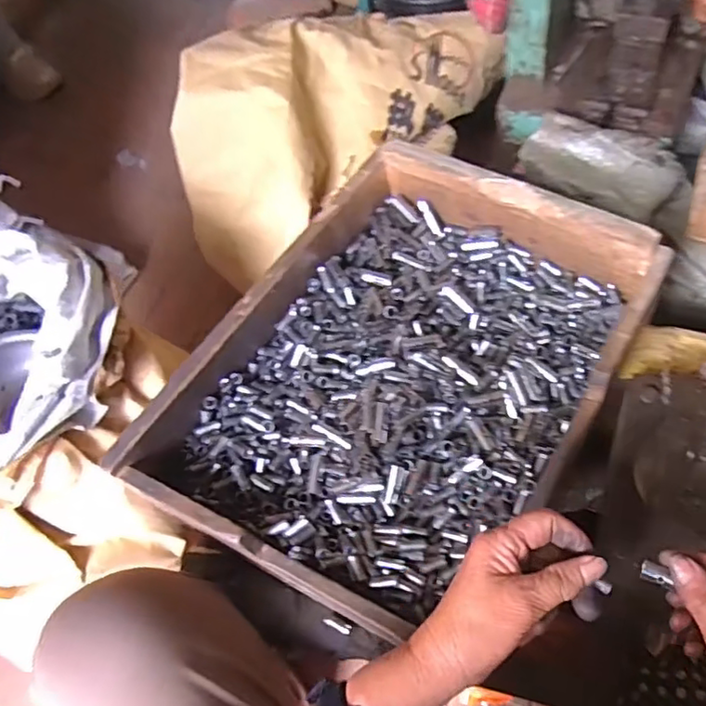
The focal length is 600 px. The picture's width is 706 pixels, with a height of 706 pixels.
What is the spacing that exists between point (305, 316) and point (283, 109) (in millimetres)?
352

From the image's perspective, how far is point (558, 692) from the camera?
53.7 centimetres

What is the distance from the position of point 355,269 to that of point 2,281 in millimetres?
393

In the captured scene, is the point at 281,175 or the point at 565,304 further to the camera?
the point at 281,175

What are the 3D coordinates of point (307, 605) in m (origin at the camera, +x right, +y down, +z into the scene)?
(-0.043, 0.234, 0.537)

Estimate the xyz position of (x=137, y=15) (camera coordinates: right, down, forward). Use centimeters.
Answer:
(-52.1, -83.5, 188.2)

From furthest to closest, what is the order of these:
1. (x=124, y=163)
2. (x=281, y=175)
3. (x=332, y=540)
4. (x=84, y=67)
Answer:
(x=84, y=67)
(x=124, y=163)
(x=281, y=175)
(x=332, y=540)

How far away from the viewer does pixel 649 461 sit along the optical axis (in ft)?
1.588

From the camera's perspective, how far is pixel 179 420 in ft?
1.964

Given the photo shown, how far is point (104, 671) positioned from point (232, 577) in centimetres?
14.8

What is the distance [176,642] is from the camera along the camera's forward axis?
46.0cm

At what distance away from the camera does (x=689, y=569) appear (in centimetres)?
31.9

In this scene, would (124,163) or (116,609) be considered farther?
(124,163)

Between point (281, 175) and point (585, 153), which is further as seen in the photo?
point (281, 175)

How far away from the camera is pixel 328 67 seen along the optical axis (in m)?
0.950

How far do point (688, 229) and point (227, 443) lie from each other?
0.551 meters

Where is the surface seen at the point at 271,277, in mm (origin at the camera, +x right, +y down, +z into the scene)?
(-73, -68, 640)

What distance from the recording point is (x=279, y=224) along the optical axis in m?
0.926

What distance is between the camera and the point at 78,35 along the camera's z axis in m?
1.945

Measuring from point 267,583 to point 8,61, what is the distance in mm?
1601

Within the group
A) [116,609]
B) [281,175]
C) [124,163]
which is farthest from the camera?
[124,163]

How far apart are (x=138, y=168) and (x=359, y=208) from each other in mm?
953

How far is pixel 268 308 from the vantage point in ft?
2.138
